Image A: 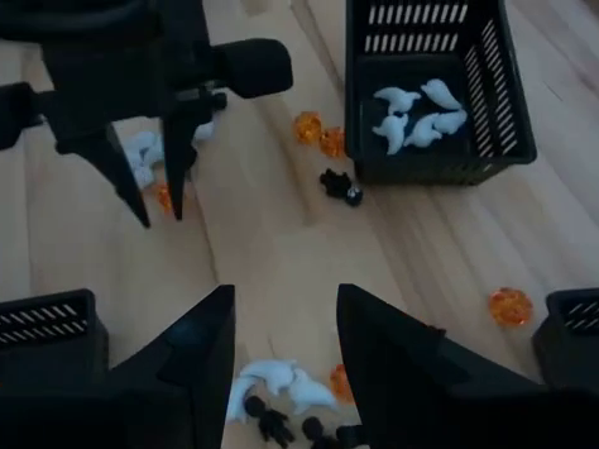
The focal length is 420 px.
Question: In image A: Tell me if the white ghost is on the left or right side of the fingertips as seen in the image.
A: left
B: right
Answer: B

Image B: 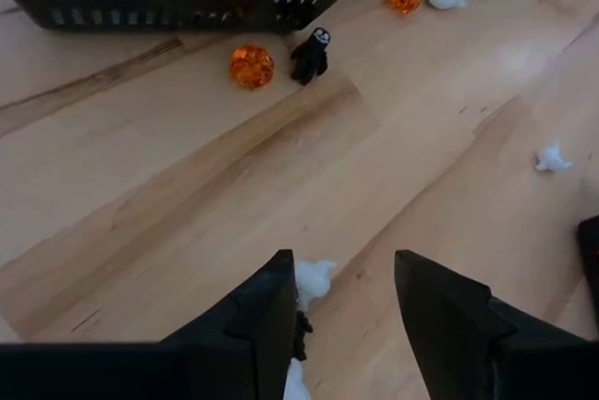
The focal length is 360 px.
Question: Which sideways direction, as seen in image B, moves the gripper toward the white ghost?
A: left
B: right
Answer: B

